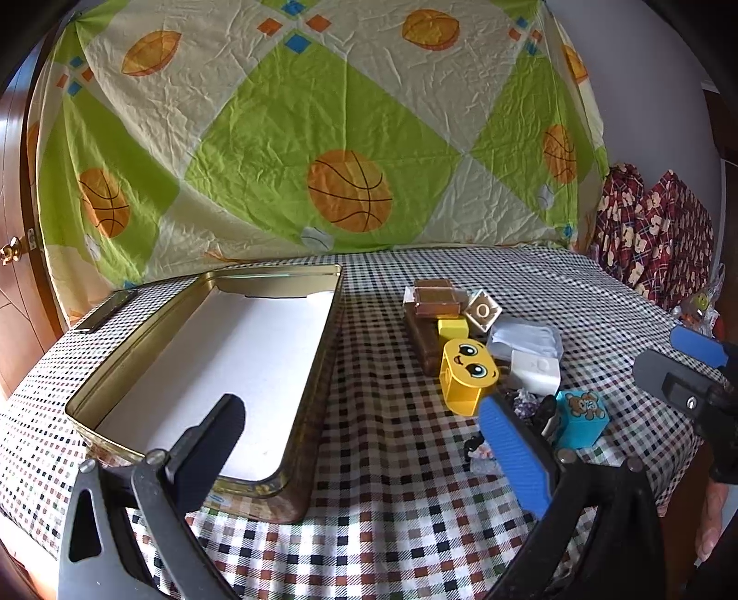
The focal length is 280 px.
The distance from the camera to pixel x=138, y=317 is 0.351 metres.
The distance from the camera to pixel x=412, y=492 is 0.141 metres.
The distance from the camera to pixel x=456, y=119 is 0.434 metres.
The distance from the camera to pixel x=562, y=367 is 0.224 metres.
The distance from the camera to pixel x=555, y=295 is 0.373 metres.
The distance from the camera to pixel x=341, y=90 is 0.377 metres.
